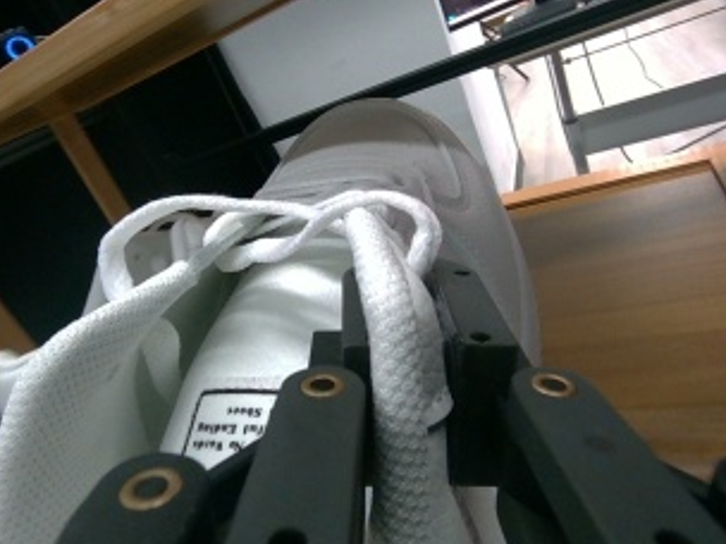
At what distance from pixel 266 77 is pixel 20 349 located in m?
1.552

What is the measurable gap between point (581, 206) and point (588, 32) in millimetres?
824

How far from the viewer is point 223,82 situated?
1.742 meters

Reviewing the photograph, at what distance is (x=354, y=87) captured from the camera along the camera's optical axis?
1.665 m

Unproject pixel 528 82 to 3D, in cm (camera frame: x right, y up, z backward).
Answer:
(109.1, 124.6, -339.5)

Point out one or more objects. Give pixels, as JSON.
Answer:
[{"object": "sneaker", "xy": [335, 282]}]

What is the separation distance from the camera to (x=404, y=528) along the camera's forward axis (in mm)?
71

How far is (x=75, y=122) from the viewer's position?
1.343ft

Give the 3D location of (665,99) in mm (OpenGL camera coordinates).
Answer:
(902, 517, -1539)

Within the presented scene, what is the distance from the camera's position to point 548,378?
2.92 inches

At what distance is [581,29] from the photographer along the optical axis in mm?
954

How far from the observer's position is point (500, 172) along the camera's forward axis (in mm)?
1895

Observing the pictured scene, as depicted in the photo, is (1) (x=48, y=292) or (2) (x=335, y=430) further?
(1) (x=48, y=292)

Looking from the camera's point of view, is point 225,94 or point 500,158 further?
point 500,158

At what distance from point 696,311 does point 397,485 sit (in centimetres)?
19.4

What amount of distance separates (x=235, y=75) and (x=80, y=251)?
0.812 metres

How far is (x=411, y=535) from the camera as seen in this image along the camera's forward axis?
70 millimetres

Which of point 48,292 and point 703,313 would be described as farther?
point 48,292
